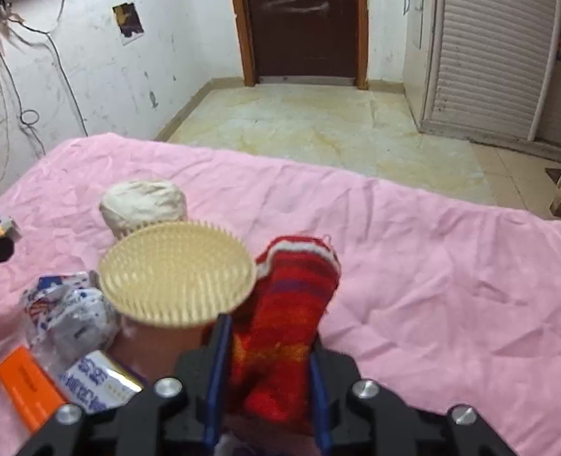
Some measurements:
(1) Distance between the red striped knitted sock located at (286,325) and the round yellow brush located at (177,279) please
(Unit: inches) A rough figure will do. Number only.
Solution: 2
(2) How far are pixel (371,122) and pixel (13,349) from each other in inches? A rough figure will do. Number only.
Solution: 76
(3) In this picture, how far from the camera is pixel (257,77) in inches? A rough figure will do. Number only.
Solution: 91
